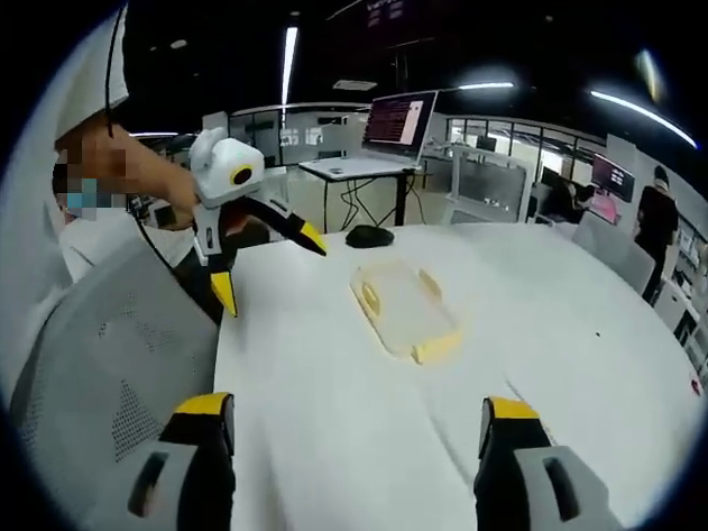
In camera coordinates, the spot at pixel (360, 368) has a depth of 236 millimeters.
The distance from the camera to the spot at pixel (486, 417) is 77 millimeters.
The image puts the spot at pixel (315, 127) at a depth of 4645 millimeters.
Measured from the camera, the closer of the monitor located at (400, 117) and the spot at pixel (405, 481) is the spot at pixel (405, 481).
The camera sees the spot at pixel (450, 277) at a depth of 397 millimeters.
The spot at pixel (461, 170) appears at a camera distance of 1115 millimeters.
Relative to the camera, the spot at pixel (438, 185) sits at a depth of 4869 millimeters.
